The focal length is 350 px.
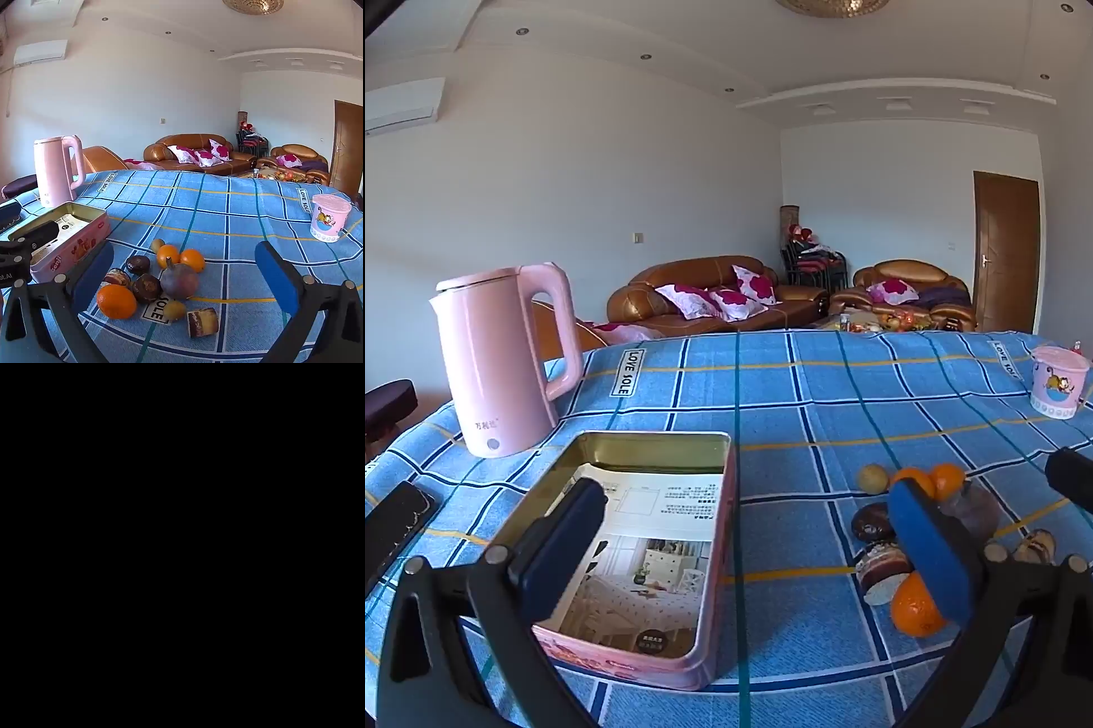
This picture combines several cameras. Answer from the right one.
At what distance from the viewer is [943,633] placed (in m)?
0.123

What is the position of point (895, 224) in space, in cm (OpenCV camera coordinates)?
(203.4, -177.1, 365.2)

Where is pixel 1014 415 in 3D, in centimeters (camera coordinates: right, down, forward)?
(38.0, 6.3, 33.6)

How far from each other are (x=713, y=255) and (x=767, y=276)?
627mm

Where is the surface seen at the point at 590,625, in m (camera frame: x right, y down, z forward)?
(-0.089, 0.160, 0.154)

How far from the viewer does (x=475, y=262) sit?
168.1 cm

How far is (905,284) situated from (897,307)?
52.7 cm

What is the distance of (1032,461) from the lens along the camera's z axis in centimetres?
24.5

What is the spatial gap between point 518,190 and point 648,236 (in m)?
1.243

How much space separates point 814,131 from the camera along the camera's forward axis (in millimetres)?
3830

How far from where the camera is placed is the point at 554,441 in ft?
1.217

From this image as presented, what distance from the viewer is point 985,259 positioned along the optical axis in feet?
10.234

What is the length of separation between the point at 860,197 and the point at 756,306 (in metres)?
2.403

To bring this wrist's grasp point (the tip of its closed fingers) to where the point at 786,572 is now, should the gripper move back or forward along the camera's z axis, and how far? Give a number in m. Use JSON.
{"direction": "forward", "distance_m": 0.066}

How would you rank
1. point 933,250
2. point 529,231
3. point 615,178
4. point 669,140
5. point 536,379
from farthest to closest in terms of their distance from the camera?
point 933,250 > point 669,140 > point 615,178 > point 529,231 > point 536,379

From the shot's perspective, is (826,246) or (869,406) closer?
(869,406)

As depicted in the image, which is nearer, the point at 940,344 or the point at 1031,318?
the point at 940,344

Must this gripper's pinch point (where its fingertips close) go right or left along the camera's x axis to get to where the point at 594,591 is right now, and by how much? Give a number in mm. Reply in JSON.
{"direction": "left", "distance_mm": 99}

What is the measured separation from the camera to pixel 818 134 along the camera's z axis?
381.6 cm

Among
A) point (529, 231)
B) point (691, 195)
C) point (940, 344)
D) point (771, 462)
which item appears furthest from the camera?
point (691, 195)

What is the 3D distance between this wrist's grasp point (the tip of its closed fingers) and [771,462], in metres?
0.199

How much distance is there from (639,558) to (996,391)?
524 millimetres

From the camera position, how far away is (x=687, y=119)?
111.45 inches

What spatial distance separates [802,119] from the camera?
3647 millimetres

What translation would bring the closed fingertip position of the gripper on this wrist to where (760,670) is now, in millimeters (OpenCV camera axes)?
(9, 121, 0)

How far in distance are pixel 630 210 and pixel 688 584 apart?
292.7 cm

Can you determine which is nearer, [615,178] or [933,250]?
[615,178]
